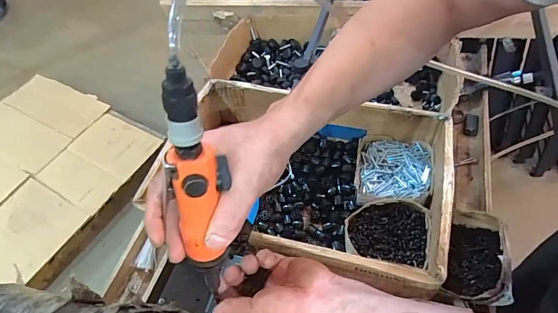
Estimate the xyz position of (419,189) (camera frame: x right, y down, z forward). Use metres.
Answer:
(0.276, 0.064, 0.705)

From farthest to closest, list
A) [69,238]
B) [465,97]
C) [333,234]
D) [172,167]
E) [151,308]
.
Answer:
[69,238] > [465,97] > [333,234] > [151,308] > [172,167]

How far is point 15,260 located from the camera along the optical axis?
1.398 metres

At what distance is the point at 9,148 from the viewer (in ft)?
6.122

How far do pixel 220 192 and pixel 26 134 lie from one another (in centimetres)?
203.1

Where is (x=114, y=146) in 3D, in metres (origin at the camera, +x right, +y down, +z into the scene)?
(-0.808, -0.049, 1.810)

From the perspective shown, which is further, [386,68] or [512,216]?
[512,216]

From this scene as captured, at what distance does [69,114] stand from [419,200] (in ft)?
6.234

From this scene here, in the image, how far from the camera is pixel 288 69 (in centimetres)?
103.2

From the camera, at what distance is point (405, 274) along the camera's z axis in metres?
0.518

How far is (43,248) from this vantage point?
1451mm

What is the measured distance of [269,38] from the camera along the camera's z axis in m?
1.100

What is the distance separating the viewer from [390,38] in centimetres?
36.4

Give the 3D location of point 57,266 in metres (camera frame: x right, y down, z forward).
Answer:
(-0.856, 0.428, 1.426)

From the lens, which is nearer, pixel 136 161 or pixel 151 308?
pixel 151 308

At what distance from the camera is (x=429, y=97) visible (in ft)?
3.041

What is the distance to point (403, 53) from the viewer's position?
0.380 metres

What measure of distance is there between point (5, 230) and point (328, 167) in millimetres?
1431

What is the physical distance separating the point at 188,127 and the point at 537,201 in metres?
1.694

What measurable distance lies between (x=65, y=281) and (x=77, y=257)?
9.8 centimetres

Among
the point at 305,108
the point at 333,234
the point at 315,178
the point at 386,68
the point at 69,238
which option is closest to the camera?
the point at 305,108

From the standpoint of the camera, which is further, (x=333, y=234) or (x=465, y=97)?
(x=465, y=97)

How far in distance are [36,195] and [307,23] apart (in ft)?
4.649
